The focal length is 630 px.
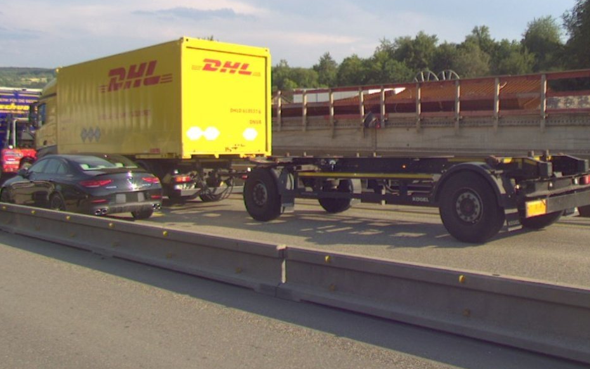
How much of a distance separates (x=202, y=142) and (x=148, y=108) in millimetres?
1788

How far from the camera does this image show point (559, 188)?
9.29m

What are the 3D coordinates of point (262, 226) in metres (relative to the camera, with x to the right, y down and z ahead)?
(-0.60, 0.77, 12.48)

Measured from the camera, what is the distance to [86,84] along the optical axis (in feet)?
61.9

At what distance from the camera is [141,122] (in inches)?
648

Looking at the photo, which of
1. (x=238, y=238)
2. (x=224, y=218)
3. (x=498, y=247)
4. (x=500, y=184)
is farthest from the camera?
(x=224, y=218)

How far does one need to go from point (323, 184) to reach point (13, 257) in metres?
6.60

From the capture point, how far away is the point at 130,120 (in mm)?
16897

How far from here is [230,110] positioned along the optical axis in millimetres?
15930

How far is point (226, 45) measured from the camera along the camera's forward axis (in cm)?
1571

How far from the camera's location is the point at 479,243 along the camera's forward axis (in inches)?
364

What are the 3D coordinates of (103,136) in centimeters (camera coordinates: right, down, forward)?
(-516, -130, 1814)

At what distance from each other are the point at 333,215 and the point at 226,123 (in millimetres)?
3757

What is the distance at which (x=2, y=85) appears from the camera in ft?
91.0

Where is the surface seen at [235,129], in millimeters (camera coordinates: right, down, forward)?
(-1453, -1338, 16025)

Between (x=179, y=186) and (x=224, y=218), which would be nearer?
(x=224, y=218)

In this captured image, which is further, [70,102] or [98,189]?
[70,102]

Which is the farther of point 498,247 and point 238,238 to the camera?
point 238,238

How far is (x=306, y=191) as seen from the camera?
13874mm

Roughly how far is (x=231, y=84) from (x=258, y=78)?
84 cm

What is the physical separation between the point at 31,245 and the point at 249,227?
3.57 meters

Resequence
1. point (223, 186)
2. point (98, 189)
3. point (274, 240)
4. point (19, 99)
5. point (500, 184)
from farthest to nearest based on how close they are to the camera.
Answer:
point (19, 99) > point (223, 186) > point (98, 189) > point (274, 240) > point (500, 184)

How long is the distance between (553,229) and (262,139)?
8.33m
